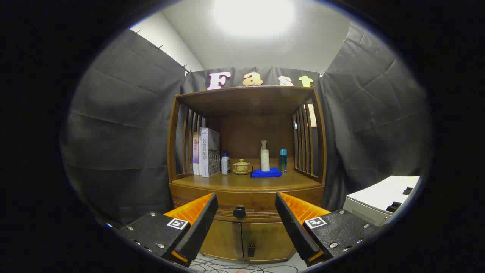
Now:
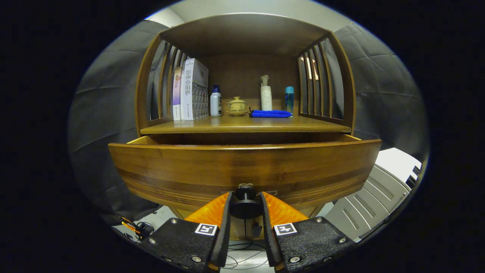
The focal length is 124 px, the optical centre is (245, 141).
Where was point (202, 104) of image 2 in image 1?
[215, 164]
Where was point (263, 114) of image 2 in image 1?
[260, 175]
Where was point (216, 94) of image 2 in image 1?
[226, 158]
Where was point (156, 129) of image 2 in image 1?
[182, 183]
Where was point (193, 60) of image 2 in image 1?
[207, 129]
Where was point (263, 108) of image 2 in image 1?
[262, 168]
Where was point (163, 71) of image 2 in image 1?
[184, 133]
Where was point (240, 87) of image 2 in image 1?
[245, 148]
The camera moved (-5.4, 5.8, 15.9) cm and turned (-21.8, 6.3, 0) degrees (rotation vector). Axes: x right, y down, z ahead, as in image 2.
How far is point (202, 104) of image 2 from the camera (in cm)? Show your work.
Match in image 1: (215, 164)
Lens distortion: too large to triangulate
Depth by eye ~ 43.3 cm
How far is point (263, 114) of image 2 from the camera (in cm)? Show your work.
Match in image 1: (260, 175)
Lens distortion: too large to triangulate
Depth by eye ~ 39.2 cm
